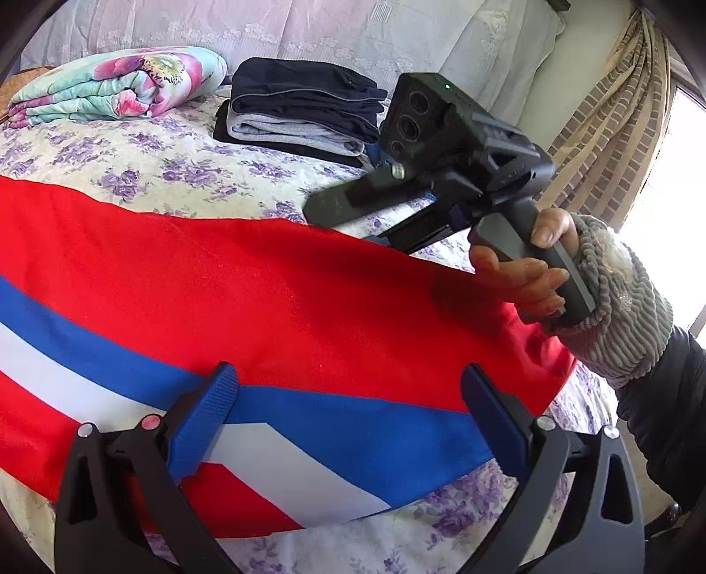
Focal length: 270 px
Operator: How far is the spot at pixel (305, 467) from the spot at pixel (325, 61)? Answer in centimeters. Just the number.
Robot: 86.7
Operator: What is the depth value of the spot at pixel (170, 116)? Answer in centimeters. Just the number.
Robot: 29.2
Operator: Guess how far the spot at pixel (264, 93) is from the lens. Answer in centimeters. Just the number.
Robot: 30.1
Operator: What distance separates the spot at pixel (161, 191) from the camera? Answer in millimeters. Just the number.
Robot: 181
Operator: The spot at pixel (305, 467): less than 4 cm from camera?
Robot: No.
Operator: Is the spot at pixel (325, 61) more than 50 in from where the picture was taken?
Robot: No.
